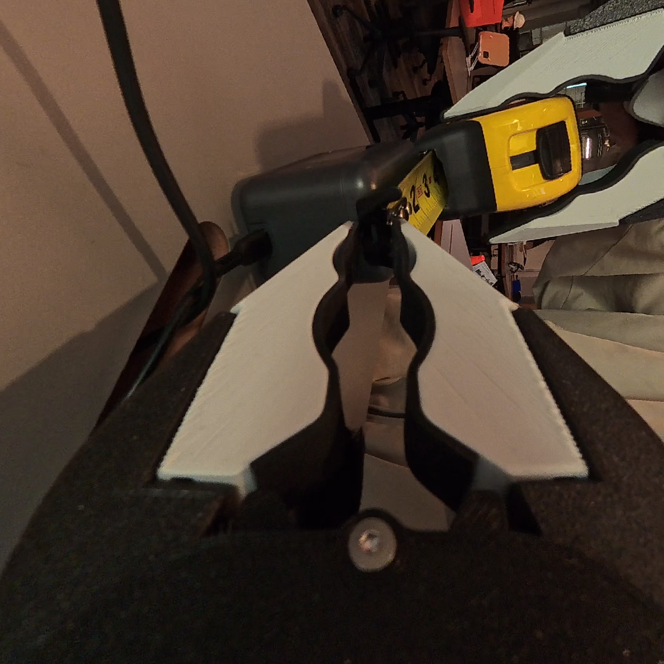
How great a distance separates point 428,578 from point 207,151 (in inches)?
6.04

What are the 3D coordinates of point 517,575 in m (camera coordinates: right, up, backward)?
(0.022, -0.027, -0.052)

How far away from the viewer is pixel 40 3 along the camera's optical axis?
0.10 m

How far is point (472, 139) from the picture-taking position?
7.28 inches

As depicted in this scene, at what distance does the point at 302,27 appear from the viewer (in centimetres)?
21.1

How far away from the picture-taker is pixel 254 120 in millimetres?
180

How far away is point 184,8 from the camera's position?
143 millimetres

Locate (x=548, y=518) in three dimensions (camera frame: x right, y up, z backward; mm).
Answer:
(30, -24, -60)

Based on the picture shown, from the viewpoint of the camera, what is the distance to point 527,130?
17.6cm

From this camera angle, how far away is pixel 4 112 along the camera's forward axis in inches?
4.02

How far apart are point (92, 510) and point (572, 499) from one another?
66mm

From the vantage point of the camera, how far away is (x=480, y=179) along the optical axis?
192 mm

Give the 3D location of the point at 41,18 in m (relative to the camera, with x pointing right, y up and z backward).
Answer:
(-0.073, 0.080, -0.106)

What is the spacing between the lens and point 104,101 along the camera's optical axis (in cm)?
12.2
